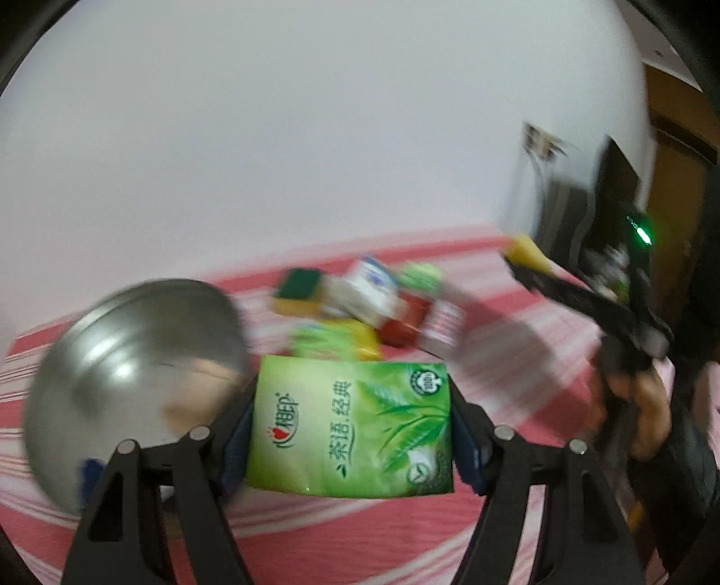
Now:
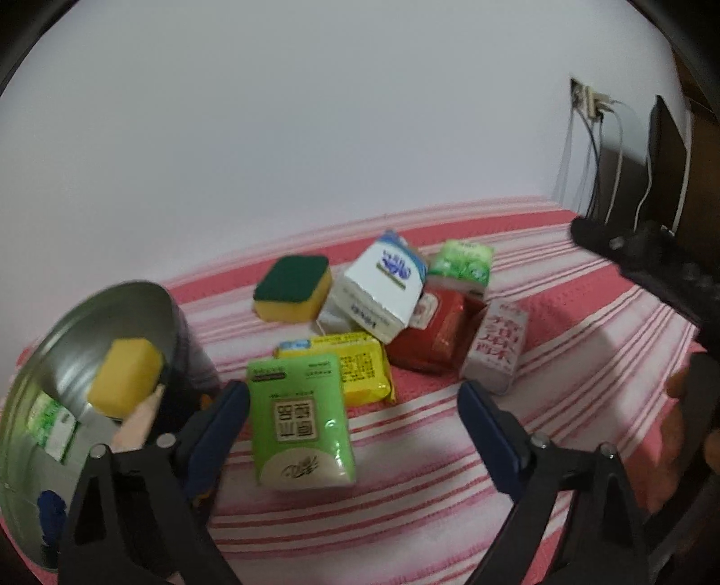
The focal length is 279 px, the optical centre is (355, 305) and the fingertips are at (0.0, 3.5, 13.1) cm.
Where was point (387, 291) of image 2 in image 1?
[374, 295]
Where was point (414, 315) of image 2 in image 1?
[390, 311]
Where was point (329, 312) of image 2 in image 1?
[329, 306]
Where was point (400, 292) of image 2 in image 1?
[380, 296]
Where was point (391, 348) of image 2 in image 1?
[374, 329]
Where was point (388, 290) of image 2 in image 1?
[375, 294]
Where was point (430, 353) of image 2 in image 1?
[401, 334]
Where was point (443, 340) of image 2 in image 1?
[409, 325]
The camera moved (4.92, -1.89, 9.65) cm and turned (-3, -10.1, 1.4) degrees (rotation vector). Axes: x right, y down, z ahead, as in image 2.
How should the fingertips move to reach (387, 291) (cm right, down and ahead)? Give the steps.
Match in image 1: (374, 295)
Lens distortion: small
With the camera's turn undone = (374, 295) rotated by (3, 10.1, -1.4) degrees = (424, 279)
Shift in x = 424 - 387 = 37 px
Pixels from centre = 424 - 355 = 69 px
Depth = (focal length · move right - pixels from centre · move ahead) / shift = (279 · 4.92 - 69 · 9.65) / 37 = (1372.68 - 665.85) / 37 = 706.83 / 37 = 19.1 cm
Right of the camera = (x - centre x) · depth / focal length = (387 - 355) · 19.1 / 279 = 2.2 cm
Down from the camera = (y - centre y) · depth / focal length = (291 - 305) · 19.1 / 279 = -1.0 cm
From the fingertips = (right, down, depth) - fingertips = (2.2, -1.0, 19.1) - (0.0, 3.5, 13.1) = (2.2, -4.5, 6.0) cm
Between the fingers? no
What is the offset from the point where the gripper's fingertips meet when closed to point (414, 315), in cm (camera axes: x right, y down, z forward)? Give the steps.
Match in image 1: (390, 311)
Lens distortion: small
With the camera's turn undone = (390, 311) rotated by (3, 10.1, -1.4) degrees = (442, 295)
Shift in x = 442 - 414 = 28 px
Pixels from centre = 442 - 355 = 87 px
Depth = (focal length · move right - pixels from centre · move ahead) / shift = (279 · 4.92 - 87 · 9.65) / 28 = (1372.68 - 839.55) / 28 = 533.13 / 28 = 19.0 cm
Right of the camera = (x - centre x) · depth / focal length = (414 - 355) · 19.0 / 279 = 4.0 cm
Down from the camera = (y - centre y) · depth / focal length = (315 - 305) · 19.0 / 279 = 0.7 cm
From the fingertips = (right, down, depth) - fingertips = (4.0, 0.7, 19.0) - (0.0, 3.5, 13.1) = (4.0, -2.8, 5.9) cm
Between the fingers? no
